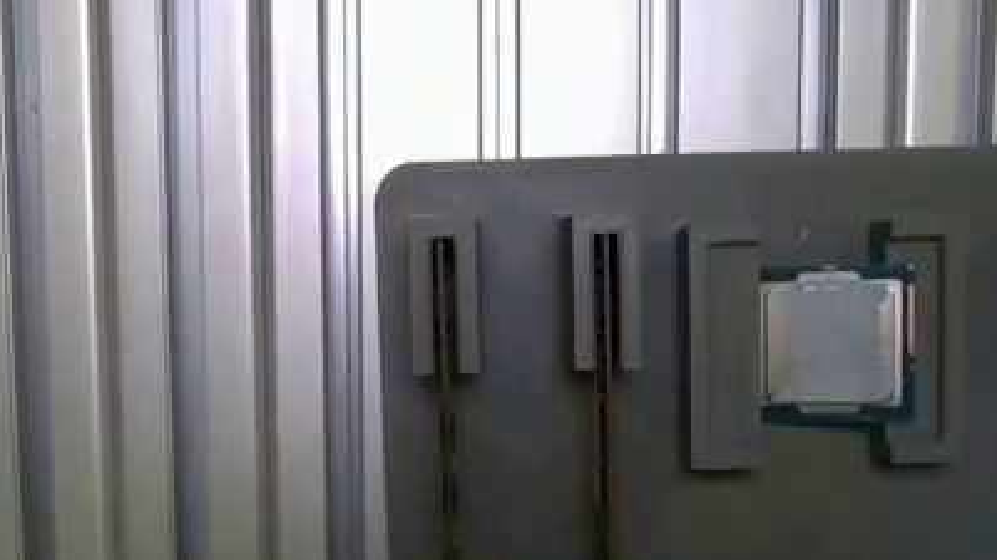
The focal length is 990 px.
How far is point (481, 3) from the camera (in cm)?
23.9
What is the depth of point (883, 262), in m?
0.227
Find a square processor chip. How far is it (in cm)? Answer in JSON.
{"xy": [836, 327], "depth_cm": 22.8}
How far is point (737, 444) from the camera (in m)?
0.230
